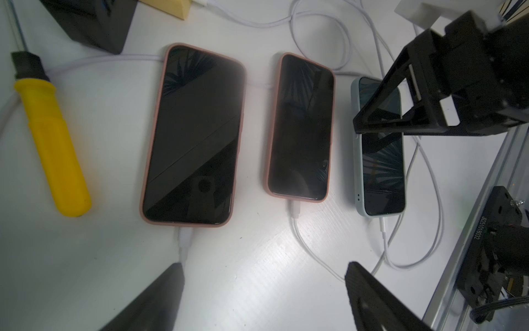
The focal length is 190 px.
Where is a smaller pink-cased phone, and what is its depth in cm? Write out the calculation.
Pixel: (300, 128)
Opposite edges: (294, 200), (309, 60)
Size in the image = √((309 - 294)² + (200 - 60)²) = 141 px
Physical size ≈ 15.0 cm
Depth = focal length · physical size / size in the image = 190 · 15.0 / 141 = 20.2 cm
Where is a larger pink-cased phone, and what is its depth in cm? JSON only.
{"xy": [194, 137], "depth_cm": 16.1}
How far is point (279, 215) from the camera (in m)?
0.189
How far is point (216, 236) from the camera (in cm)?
16.7
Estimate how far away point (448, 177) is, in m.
0.287
